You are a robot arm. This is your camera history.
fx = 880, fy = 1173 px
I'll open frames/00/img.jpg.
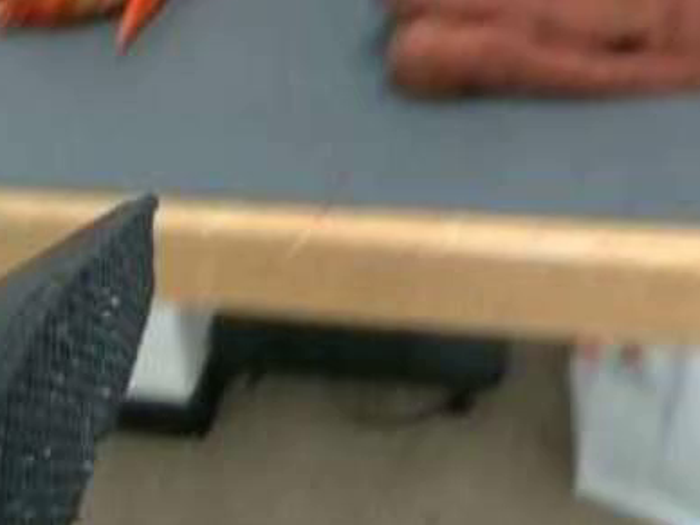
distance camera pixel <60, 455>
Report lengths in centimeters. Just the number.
10.1
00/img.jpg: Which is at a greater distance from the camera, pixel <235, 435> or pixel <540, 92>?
pixel <235, 435>
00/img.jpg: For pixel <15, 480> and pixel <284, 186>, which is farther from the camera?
pixel <284, 186>
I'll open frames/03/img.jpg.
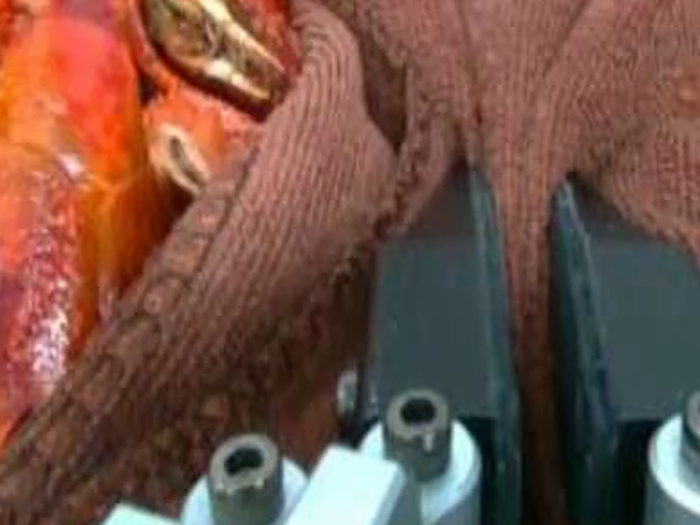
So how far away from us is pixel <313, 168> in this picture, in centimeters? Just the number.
12.5
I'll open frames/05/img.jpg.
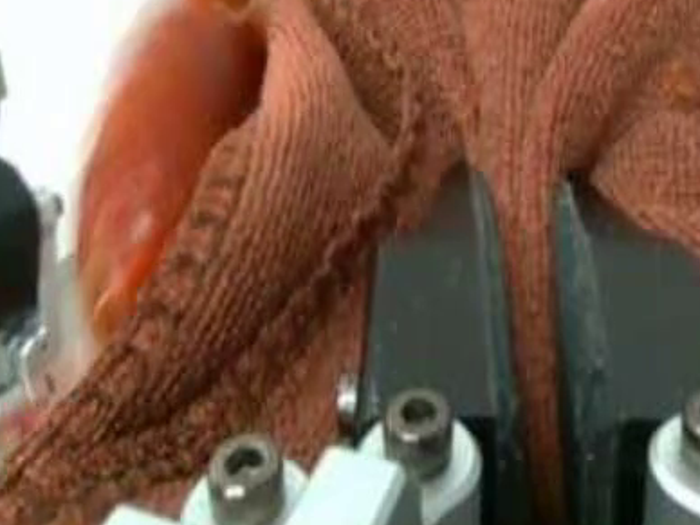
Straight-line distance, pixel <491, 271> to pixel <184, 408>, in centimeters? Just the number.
4.8
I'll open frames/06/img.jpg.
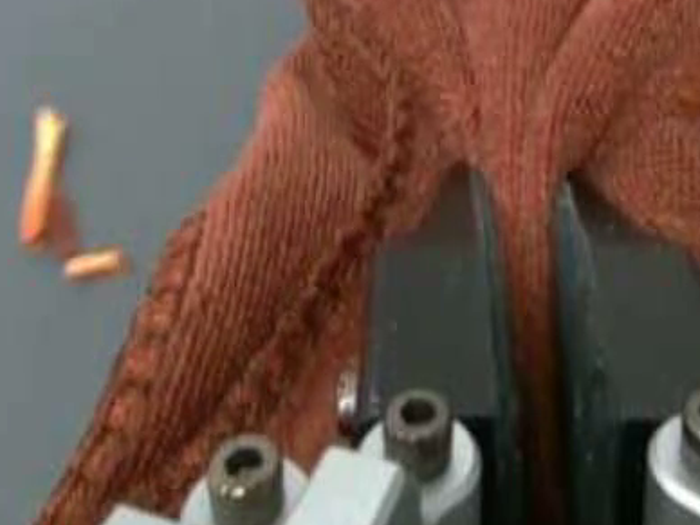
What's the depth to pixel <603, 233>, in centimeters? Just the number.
11.1
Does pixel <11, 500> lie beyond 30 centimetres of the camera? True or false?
False
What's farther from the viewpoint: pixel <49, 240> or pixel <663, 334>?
pixel <49, 240>
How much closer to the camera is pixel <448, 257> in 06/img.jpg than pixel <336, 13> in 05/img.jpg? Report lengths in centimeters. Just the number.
3.5
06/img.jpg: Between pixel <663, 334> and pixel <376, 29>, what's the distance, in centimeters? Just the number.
6.6
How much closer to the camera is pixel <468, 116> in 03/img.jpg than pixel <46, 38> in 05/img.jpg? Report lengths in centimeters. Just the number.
82.0
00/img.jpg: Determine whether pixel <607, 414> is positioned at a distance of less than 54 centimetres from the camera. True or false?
False
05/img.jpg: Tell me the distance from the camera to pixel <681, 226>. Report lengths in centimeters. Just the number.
12.3
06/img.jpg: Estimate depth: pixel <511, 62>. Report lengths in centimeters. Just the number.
13.5
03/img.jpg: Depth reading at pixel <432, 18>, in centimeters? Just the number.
13.3
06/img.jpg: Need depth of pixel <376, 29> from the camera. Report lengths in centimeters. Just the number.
14.4
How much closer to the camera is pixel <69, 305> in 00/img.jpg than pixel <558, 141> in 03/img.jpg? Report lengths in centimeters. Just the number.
2.3
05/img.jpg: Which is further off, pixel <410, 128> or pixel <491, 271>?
pixel <410, 128>
